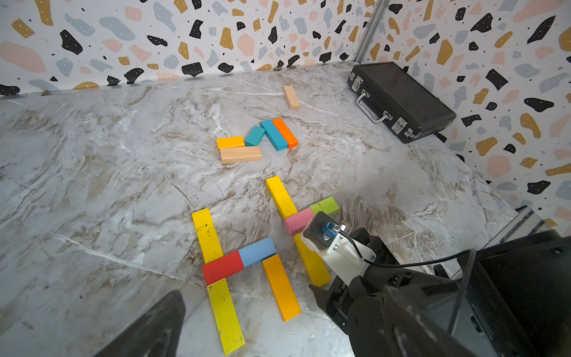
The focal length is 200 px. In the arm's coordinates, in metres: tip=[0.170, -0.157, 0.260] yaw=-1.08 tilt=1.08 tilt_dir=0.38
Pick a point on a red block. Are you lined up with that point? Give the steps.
Red block: pixel (227, 265)
Spot straight below the gripper: (247, 321)
Offset right in the image ≈ -0.040 m
Offset up in the image ≈ 0.070 m
Image right, in the arm's axes = (cos(yaw), sin(yaw)) = (cos(-1.08), sin(-1.08)) = (0.471, -0.882)
Image up, in the arm's axes = (-sin(yaw), cos(yaw)) = (0.882, 0.471)
Move = offset right × image right + offset up × image up = -0.040 × (0.471, -0.882) + 0.070 × (0.882, 0.471) = (0.043, 0.068) m
New position = tip + move = (0.170, -0.157) + (0.043, 0.068) = (0.213, -0.089) m
Length of the move = √(0.043² + 0.068²) = 0.080 m
Lined up (within 0.02 m)? 0.080 ≥ 0.02, so no
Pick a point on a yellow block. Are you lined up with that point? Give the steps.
Yellow block: pixel (219, 291)
Spot straight below the gripper: (247, 321)
Offset right in the image ≈ -0.046 m
Offset up in the image ≈ 0.035 m
Image right, in the arm's axes = (cos(yaw), sin(yaw)) = (cos(-1.08), sin(-1.08)) = (0.471, -0.882)
Image up, in the arm's axes = (-sin(yaw), cos(yaw)) = (0.882, 0.471)
Move = offset right × image right + offset up × image up = -0.046 × (0.471, -0.882) + 0.035 × (0.882, 0.471) = (0.009, 0.057) m
New position = tip + move = (0.170, -0.157) + (0.009, 0.057) = (0.179, -0.100) m
Length of the move = √(0.009² + 0.057²) = 0.058 m
Lined up (within 0.02 m)? 0.058 ≥ 0.02, so no
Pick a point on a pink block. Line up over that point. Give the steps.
Pink block: pixel (296, 222)
Spot straight below the gripper: (247, 321)
Offset right in the image ≈ 0.077 m
Offset up in the image ≈ 0.149 m
Image right, in the arm's axes = (cos(yaw), sin(yaw)) = (cos(-1.08), sin(-1.08)) = (0.471, -0.882)
Image up, in the arm's axes = (-sin(yaw), cos(yaw)) = (0.882, 0.471)
Move = offset right × image right + offset up × image up = 0.077 × (0.471, -0.882) + 0.149 × (0.882, 0.471) = (0.168, 0.002) m
New position = tip + move = (0.170, -0.157) + (0.168, 0.002) = (0.338, -0.155) m
Length of the move = √(0.168² + 0.002²) = 0.168 m
Lined up to begin with (within 0.02 m)? 0.168 ≥ 0.02, so no
